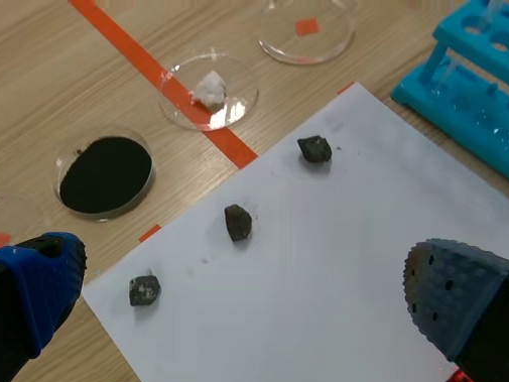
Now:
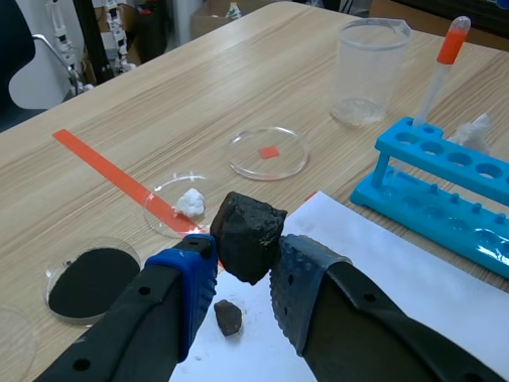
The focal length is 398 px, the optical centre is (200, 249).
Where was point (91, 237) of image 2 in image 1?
[101, 124]
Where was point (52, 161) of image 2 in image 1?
[59, 26]
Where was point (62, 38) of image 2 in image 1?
out of view
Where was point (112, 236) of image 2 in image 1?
[124, 123]
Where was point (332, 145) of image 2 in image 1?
[383, 21]
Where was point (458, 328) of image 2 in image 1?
hidden
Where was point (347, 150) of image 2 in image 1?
[400, 29]
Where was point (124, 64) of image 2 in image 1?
out of view
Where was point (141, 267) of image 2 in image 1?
[153, 161]
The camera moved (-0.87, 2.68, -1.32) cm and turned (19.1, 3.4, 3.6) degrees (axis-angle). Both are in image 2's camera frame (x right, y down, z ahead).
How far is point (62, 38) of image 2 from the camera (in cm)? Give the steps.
Same point in image 1: out of view, so can't triangulate
Depth by eye ~ 176.7 cm
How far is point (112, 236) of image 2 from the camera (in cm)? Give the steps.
Same point in image 1: (124, 123)
Lens distortion: small
Without the rotation = (124, 123) rotated by (-19.1, -3.4, -3.6) degrees = (100, 264)
Parallax in y = 264 - 236 = 28 px
Pixels from centre = 264 - 249 = 15 px
Depth = (focal length * move down - pixels from centre * move ahead) / parallax = (398 * 2.68 - 15 * (-1.32)) / 28 = (1066.64 - (-19.8)) / 28 = 1086.44 / 28 = 38.8 cm
